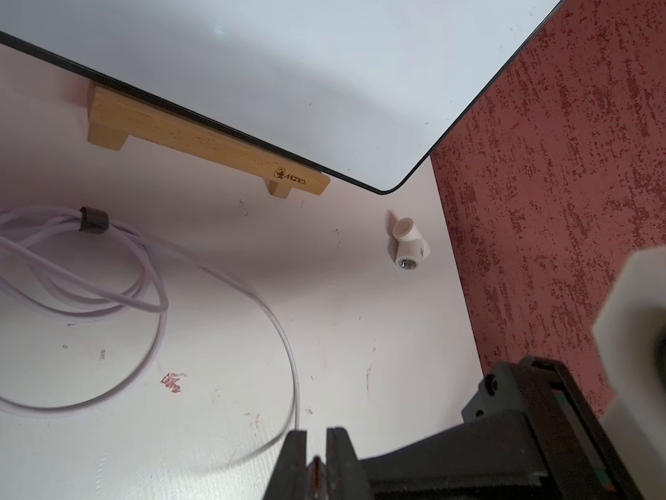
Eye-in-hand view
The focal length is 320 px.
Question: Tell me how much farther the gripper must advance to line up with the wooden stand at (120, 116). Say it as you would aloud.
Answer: Six inches.

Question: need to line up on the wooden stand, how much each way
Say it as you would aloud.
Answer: Left by five inches and up by three inches.

